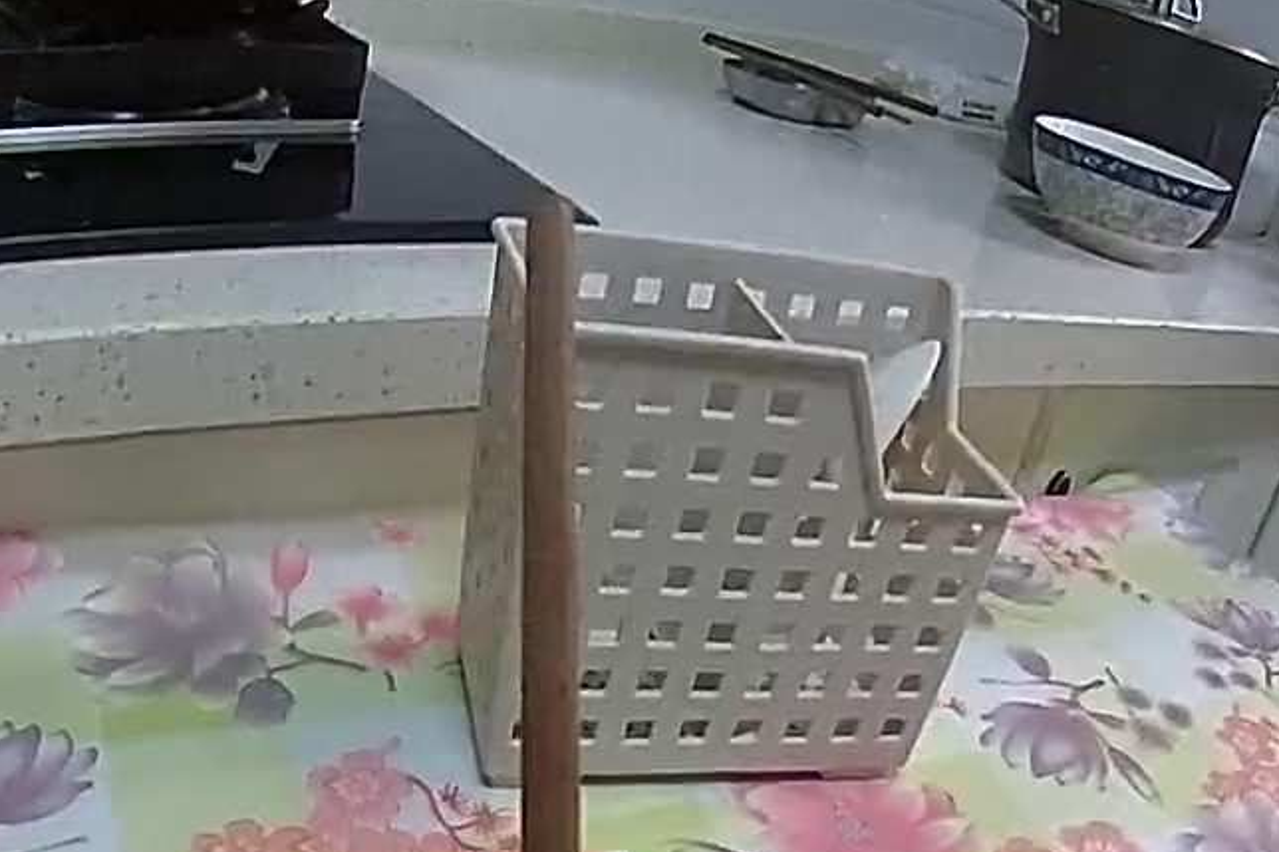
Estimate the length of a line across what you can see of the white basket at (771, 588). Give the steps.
True size ≈ 16.0 cm
Edges: (795, 257), (795, 773)
Apparent size = 773 − 257 = 516 px
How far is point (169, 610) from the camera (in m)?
0.409
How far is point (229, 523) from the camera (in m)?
0.455
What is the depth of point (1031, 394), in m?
0.608
